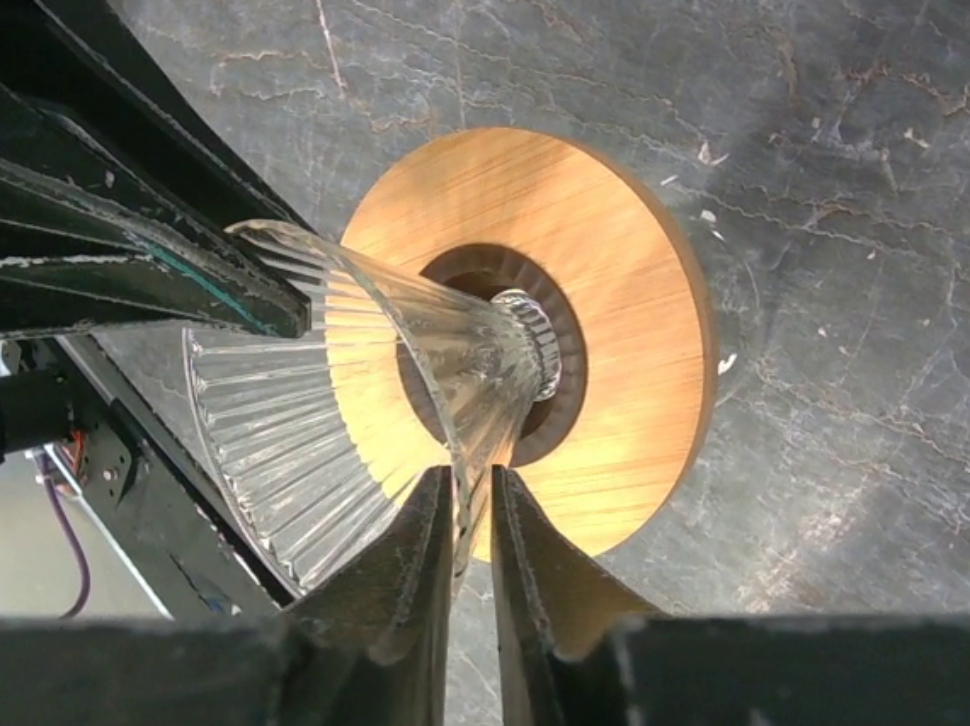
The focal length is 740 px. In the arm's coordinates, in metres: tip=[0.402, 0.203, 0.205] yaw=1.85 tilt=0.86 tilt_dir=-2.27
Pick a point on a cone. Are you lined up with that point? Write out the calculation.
Cone: pixel (445, 356)
Going straight down, the gripper lands at: (574, 433)
Gap right in the picture: about -0.004 m
Gap up in the picture: about 0.026 m
Picture right, in the arm's axes = (cos(yaw), sin(yaw)) = (cos(1.85), sin(1.85)) = (-0.276, 0.961)
Picture up, in the arm's axes = (-sin(yaw), cos(yaw)) = (-0.961, -0.276)
Move = gap right * picture right + gap up * picture up = -0.004 * (-0.276, 0.961) + 0.026 * (-0.961, -0.276) = (-0.024, -0.011) m
Target = tip + move = (0.402, 0.203) + (-0.024, -0.011) = (0.378, 0.192) m
Distance to move = sqrt((-0.024)^2 + (-0.011)^2) = 0.026 m
Lined up (within 0.02 m)? 0.026 >= 0.02, so no
